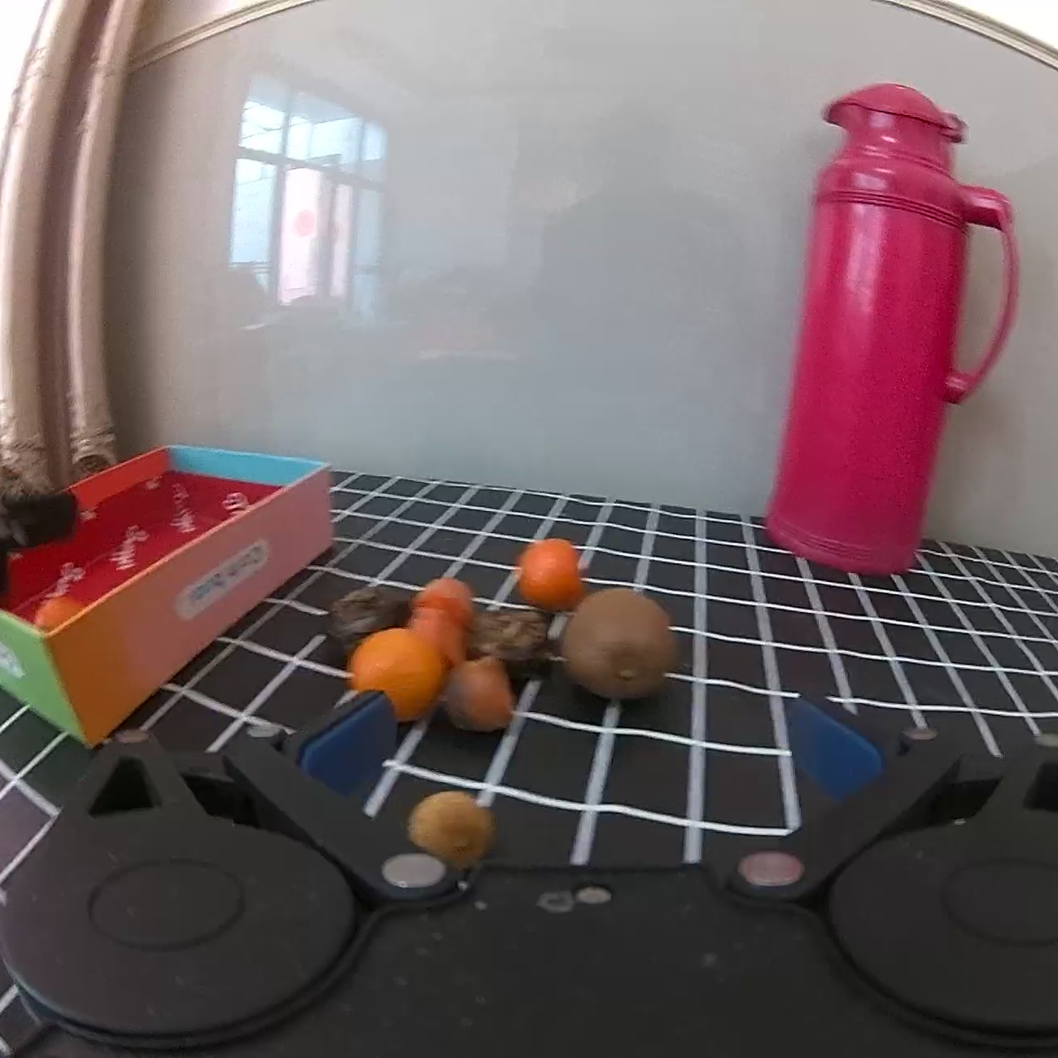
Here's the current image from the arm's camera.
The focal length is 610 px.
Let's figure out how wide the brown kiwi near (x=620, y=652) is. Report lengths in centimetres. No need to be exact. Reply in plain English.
The brown kiwi near (x=620, y=652) is roughly 5 centimeters across.

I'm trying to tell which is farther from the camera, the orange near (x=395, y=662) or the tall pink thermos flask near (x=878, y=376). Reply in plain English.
Of the two, the orange near (x=395, y=662) and the tall pink thermos flask near (x=878, y=376), the farther is the tall pink thermos flask.

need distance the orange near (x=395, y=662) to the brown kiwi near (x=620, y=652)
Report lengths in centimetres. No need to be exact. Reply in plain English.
The 3D distance between the orange near (x=395, y=662) and the brown kiwi near (x=620, y=652) comes to 10 centimeters.

